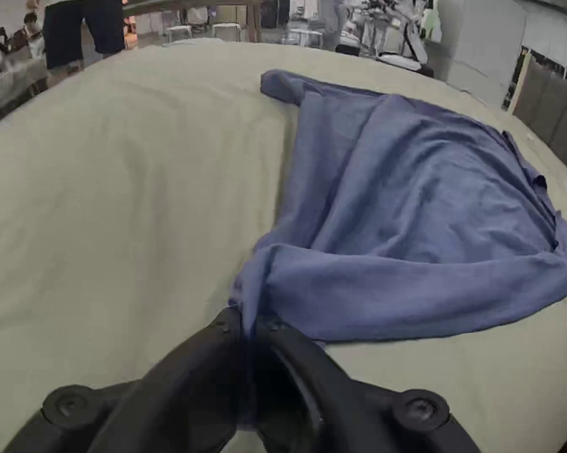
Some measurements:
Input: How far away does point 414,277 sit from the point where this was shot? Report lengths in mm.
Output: 136mm.
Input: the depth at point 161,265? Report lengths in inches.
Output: 5.6in.
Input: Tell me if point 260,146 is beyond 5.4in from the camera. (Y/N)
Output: Y.
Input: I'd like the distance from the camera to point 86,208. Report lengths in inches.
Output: 6.3in.
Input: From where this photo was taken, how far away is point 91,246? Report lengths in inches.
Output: 5.5in.
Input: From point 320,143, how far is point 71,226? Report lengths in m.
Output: 0.236m.
